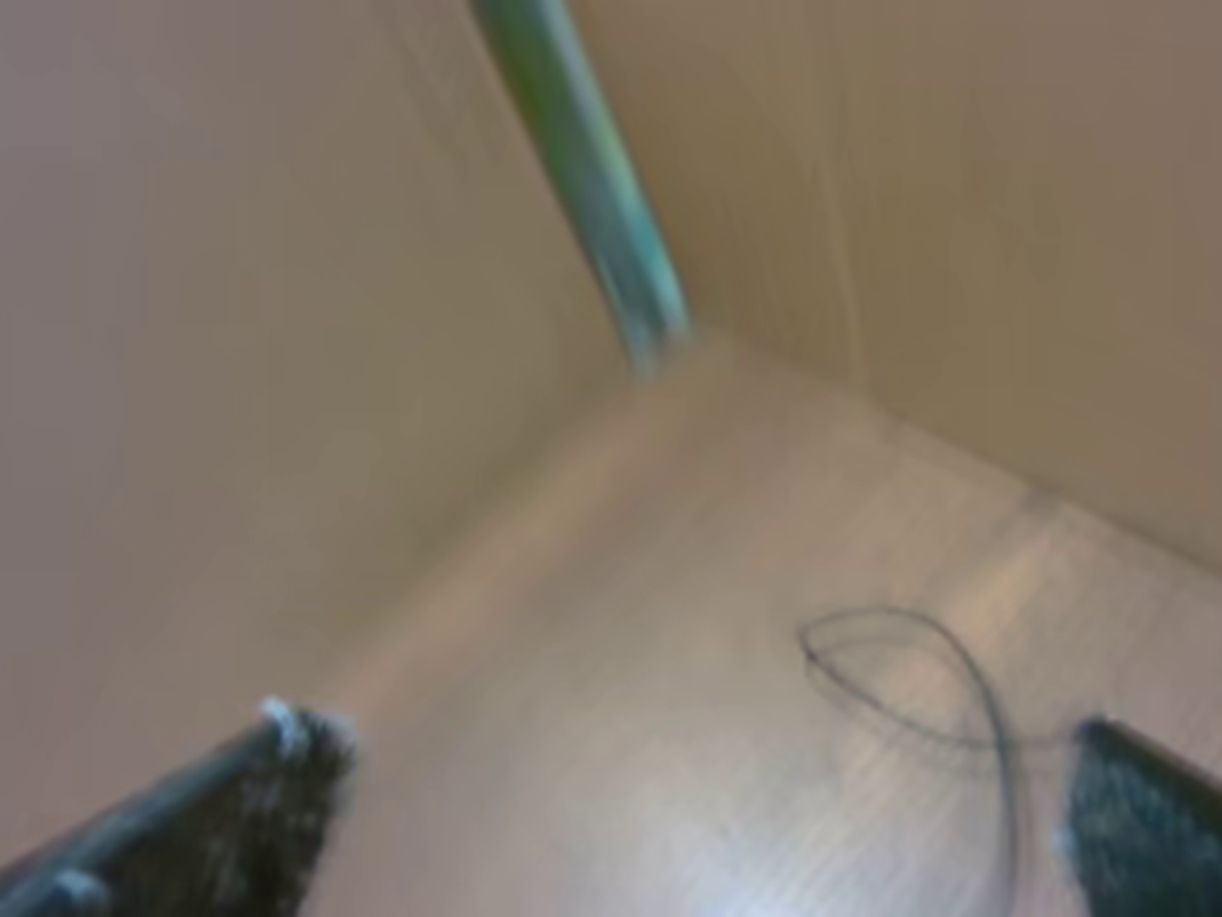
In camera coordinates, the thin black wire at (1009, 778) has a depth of 0.522 m.
